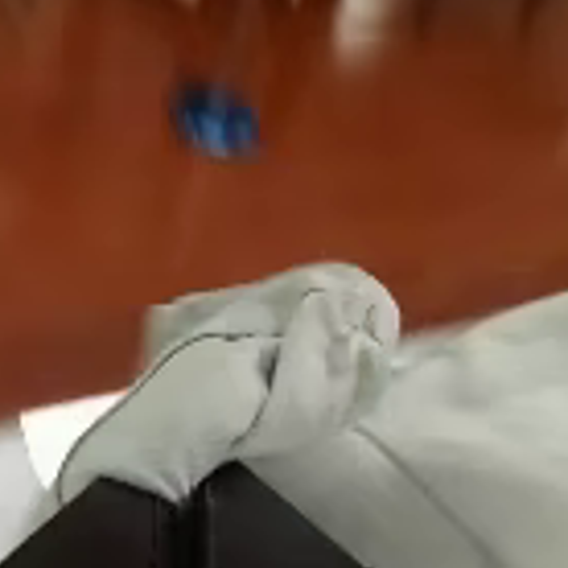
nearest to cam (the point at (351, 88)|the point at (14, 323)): point at (14, 323)
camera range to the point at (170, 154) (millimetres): 1032
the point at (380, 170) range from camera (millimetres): 1136
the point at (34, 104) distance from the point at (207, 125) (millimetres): 190
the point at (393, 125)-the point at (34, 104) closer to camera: point at (34, 104)
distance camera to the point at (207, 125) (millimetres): 1085
